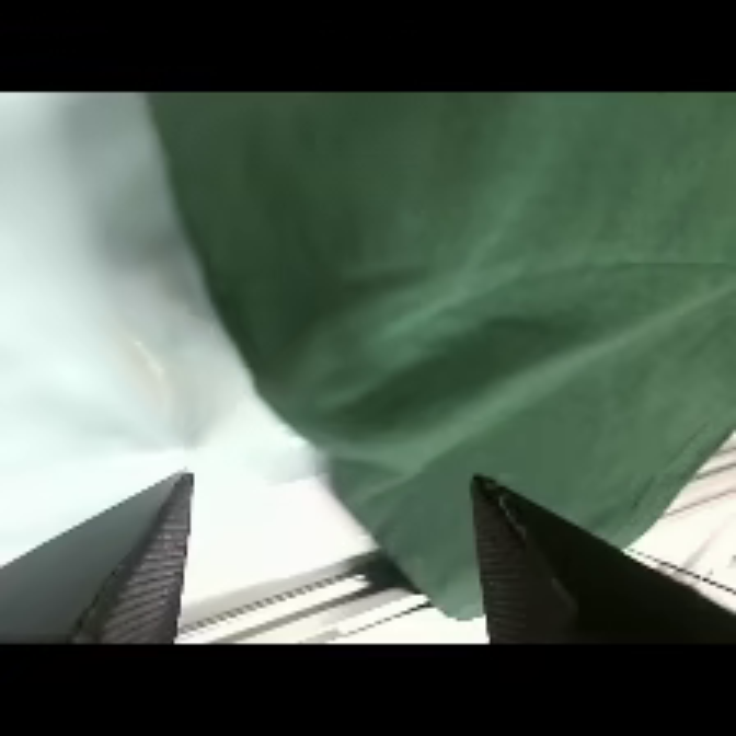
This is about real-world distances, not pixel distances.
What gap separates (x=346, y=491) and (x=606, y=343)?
0.09 metres

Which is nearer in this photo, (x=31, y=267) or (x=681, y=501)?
(x=31, y=267)

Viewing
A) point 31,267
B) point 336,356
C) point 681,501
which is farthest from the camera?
point 681,501

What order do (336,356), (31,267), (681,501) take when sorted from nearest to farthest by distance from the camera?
(31,267)
(336,356)
(681,501)

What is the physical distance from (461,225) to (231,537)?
0.10 metres

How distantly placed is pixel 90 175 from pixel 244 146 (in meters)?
0.03

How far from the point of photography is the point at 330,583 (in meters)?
0.27

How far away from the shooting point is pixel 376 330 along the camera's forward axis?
0.627 ft

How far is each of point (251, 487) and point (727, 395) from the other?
0.21 meters

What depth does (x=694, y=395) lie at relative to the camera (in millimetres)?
306

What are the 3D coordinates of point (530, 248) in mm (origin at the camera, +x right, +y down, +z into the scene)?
(47, -34, 199)

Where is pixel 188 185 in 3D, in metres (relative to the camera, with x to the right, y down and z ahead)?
(-0.027, -0.035, 0.141)

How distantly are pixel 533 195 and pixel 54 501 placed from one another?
0.13 metres

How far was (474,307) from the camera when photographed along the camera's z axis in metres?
0.20

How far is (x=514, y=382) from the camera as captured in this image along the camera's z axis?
233 mm

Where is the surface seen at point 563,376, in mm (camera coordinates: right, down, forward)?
(69, -1, 246)

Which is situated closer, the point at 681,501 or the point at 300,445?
the point at 300,445

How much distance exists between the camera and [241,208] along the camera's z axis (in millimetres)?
149

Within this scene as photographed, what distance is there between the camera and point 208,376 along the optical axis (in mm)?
174

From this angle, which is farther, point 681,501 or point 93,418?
point 681,501

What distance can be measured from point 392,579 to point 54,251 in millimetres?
192

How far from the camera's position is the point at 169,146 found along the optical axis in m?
0.13

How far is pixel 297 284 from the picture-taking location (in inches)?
6.64
